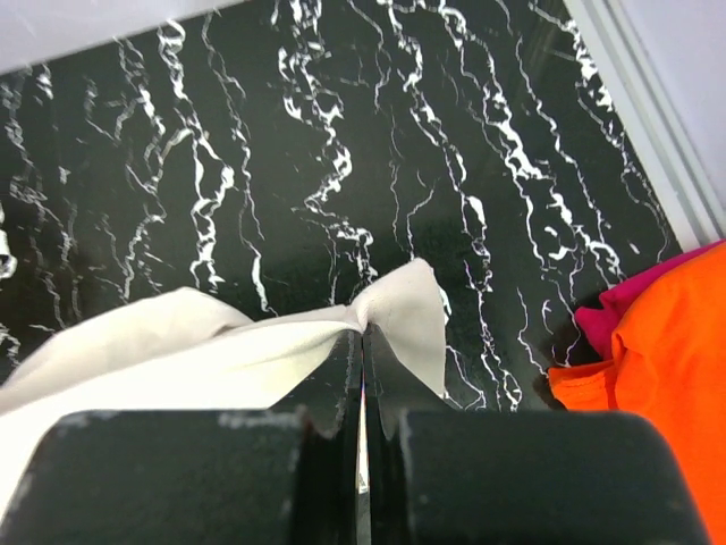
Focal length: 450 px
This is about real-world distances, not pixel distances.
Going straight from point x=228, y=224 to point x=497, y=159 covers 245 mm.
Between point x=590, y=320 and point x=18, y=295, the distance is 489 mm.
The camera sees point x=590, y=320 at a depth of 344 mm.
